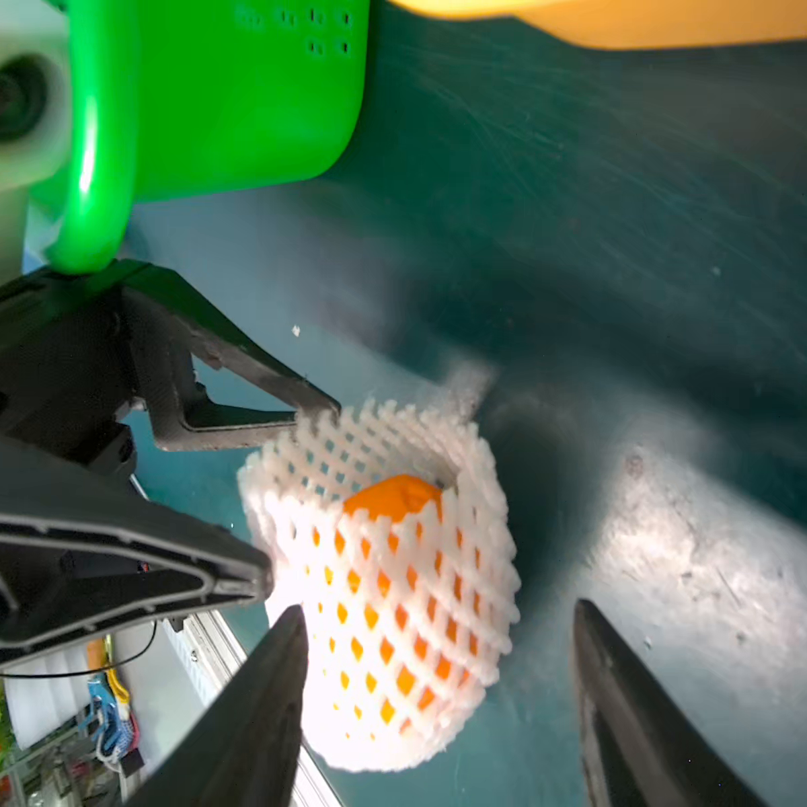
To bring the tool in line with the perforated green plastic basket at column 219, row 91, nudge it left.
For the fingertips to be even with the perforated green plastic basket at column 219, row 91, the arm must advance 8.7 cm.
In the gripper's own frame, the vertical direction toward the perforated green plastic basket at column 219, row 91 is up.
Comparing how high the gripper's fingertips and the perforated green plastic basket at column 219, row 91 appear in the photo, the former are lower.
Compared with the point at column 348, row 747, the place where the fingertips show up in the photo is higher.
